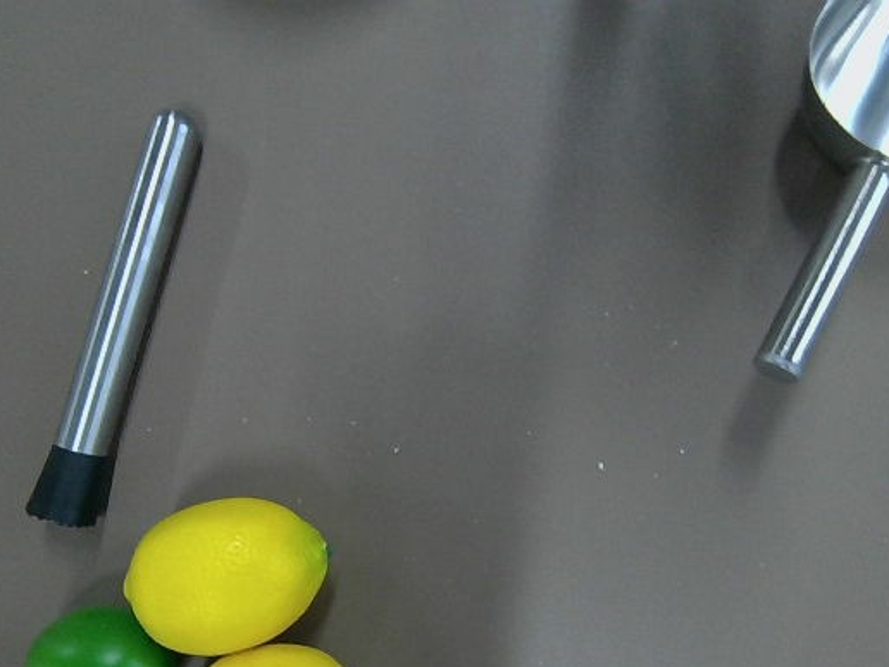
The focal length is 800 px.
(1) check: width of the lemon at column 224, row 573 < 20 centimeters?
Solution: Yes.
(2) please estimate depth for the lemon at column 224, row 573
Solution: 33.3 centimeters.
